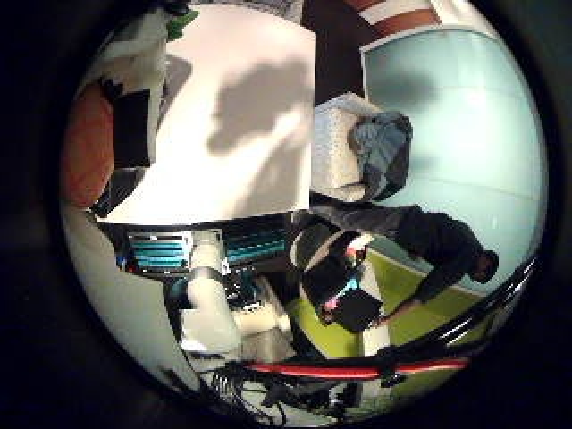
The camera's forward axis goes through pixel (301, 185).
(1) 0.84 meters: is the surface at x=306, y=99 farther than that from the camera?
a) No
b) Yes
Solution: a
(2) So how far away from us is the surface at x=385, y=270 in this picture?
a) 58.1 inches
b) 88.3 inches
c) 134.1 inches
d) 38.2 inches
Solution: a
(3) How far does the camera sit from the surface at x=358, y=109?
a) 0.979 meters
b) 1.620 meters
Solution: a
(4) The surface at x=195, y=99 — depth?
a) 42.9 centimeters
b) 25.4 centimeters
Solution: b
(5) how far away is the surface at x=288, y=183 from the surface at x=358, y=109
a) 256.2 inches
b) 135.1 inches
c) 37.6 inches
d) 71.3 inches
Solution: c
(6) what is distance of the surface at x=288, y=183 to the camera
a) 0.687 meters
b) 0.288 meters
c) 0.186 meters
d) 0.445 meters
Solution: d
